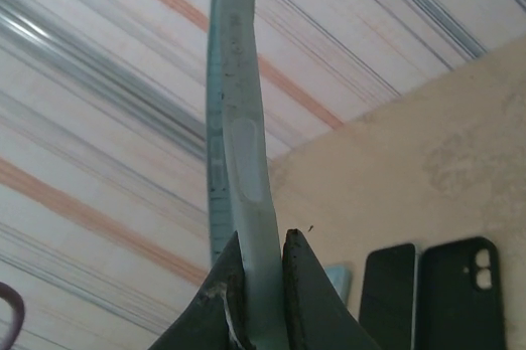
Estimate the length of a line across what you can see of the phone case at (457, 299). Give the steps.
Real size ≈ 7.2 cm
Edges: (417, 299), (501, 299)
Size in pixels = 501 - 417 = 84 px
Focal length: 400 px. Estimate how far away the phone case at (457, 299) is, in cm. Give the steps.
Distance = focal length · real size / size in pixels = 400 · 7.2 / 84 = 34.3 cm
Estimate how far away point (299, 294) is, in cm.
6.6
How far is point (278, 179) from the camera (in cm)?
78.6
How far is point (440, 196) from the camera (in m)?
0.41
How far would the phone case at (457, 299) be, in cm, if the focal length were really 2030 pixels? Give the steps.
Distance = focal length · real size / size in pixels = 2030 · 7.2 / 84 = 174.0 cm
